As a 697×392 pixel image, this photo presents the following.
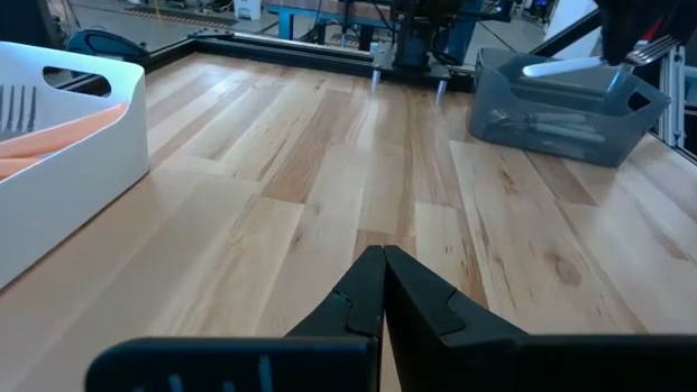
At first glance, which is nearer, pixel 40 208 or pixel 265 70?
pixel 40 208

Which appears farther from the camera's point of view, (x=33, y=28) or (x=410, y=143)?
(x=33, y=28)

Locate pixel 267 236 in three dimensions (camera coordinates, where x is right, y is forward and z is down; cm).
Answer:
(-5.6, 25.4, 2.8)

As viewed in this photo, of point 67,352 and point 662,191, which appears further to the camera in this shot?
point 662,191

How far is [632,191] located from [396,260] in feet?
1.307

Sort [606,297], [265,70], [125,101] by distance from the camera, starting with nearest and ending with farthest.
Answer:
[606,297] < [125,101] < [265,70]

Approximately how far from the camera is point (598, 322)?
22.0cm

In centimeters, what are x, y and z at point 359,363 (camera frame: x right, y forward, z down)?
(0.1, 3.5, 1.6)

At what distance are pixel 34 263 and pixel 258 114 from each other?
26.9 centimetres

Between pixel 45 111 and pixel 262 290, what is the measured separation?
246 mm

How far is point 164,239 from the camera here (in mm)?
240

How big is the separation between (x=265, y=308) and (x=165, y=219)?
108mm

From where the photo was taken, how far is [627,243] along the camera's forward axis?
0.295 m

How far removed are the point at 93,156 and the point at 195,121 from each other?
0.166 metres

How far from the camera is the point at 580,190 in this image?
1.189 feet

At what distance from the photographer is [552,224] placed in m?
0.306

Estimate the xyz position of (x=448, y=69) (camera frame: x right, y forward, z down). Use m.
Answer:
(0.168, 0.612, -0.214)

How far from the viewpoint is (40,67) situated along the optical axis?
28.4 centimetres

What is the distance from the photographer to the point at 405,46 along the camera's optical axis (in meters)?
0.579

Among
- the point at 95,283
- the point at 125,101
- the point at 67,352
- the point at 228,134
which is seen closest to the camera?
the point at 67,352

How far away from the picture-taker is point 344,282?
7.8 centimetres

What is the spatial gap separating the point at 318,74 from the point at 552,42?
1.185 ft

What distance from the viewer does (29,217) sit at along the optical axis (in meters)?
0.201
